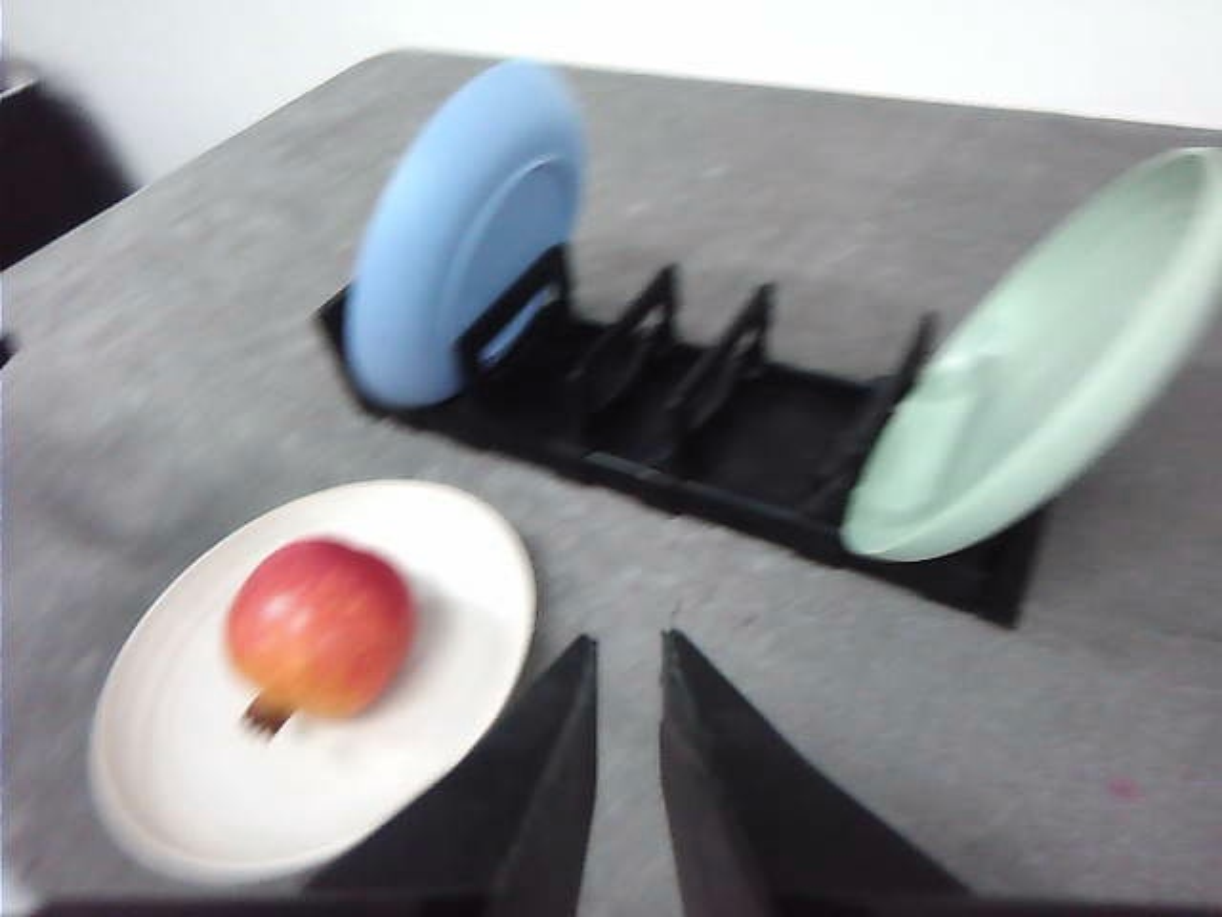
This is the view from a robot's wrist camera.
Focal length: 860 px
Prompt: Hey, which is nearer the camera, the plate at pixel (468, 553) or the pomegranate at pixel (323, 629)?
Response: The pomegranate, by the look of it.

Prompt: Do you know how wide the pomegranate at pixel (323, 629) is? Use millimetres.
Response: Around 80 mm across.

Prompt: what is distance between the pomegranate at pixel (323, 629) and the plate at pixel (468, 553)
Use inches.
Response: Around 3.8 in.

